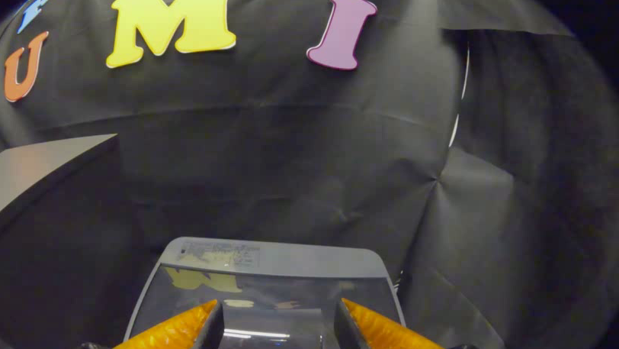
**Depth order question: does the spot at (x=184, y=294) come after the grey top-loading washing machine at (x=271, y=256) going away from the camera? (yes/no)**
No

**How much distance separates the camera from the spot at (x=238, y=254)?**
Relative to the camera, the spot at (x=238, y=254) sits at a depth of 13.2 inches.

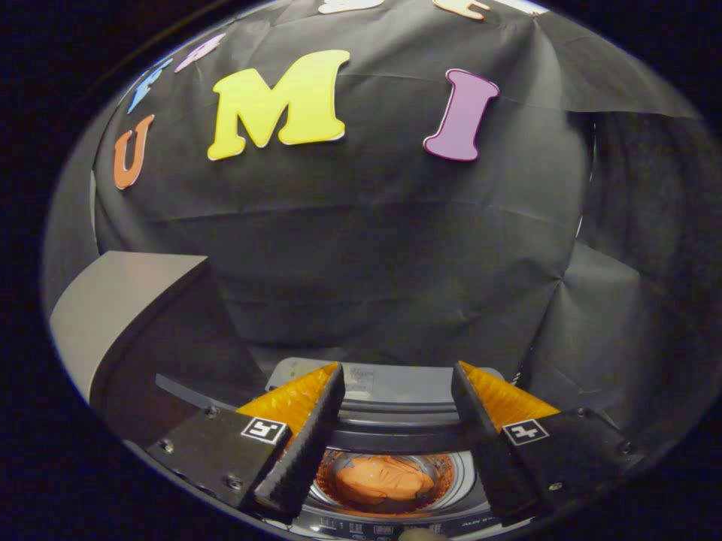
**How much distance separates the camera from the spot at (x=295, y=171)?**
Relative to the camera, the spot at (x=295, y=171) sits at a depth of 18.7 inches.

